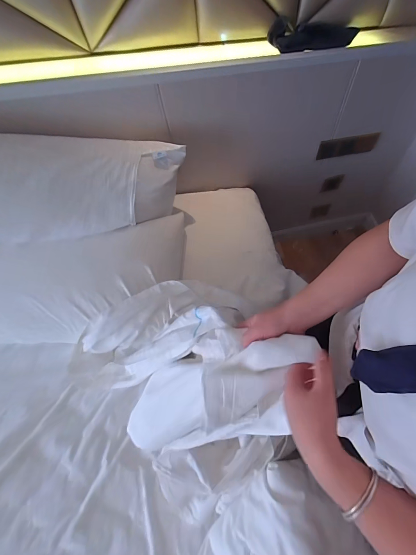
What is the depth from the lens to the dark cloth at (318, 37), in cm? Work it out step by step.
Edges: (267, 32), (351, 43)
Physical size parallel to the image plane ≈ 25.0 cm
Size in pixels = √((351 − 267)² + (43 − 32)²) = 85 px
Focal length ≈ 290 px
Distance = focal length × physical size / size in pixels = 290 × 25.0 / 85 = 85.3 cm
